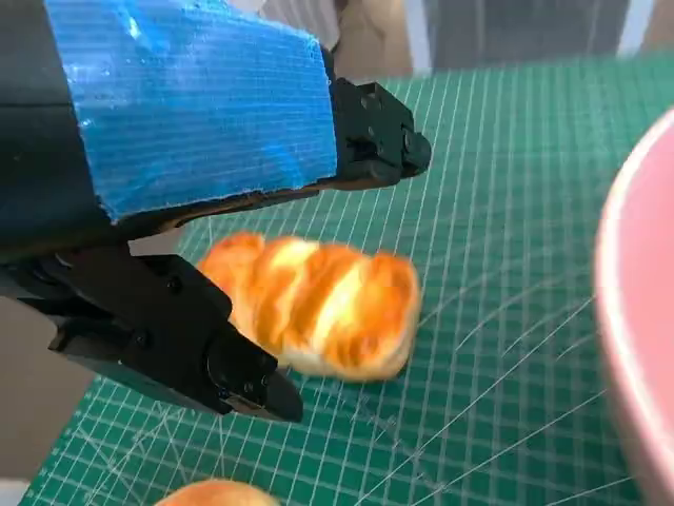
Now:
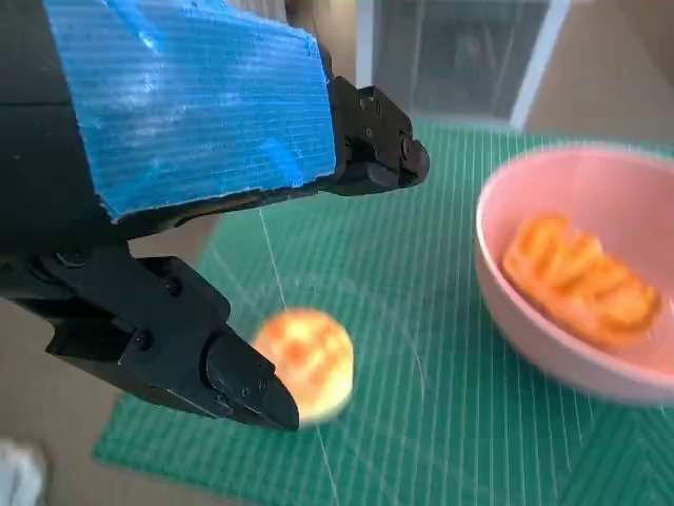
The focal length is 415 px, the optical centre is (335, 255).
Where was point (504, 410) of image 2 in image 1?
out of view
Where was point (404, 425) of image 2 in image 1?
out of view
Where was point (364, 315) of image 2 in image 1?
[356, 459]
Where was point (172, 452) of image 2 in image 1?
out of view
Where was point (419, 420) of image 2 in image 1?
out of view
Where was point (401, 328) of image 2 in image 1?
[430, 492]
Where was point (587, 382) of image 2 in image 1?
out of view
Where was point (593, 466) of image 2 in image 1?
out of view
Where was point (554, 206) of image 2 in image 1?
out of view
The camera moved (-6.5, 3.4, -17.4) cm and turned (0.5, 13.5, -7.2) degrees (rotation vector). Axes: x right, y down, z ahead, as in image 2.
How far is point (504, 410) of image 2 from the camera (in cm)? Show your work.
Match in image 1: out of view, so can't triangulate
Depth by eye ≈ 28.7 cm
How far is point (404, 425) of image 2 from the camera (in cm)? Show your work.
Match in image 1: out of view, so can't triangulate
Depth by eye ≈ 28.3 cm
